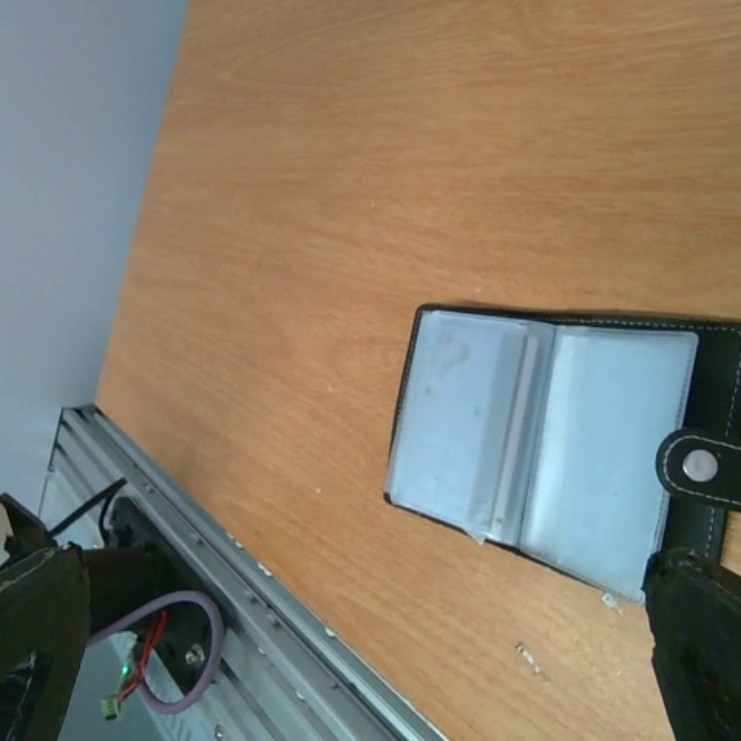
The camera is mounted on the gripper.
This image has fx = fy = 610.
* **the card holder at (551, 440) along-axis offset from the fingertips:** 13.7 cm.
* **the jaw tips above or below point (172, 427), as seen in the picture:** Below.
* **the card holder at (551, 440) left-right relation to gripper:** Right.
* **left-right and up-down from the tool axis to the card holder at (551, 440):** Right 7.5 cm, down 6.2 cm.
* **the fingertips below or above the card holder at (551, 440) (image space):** Below.
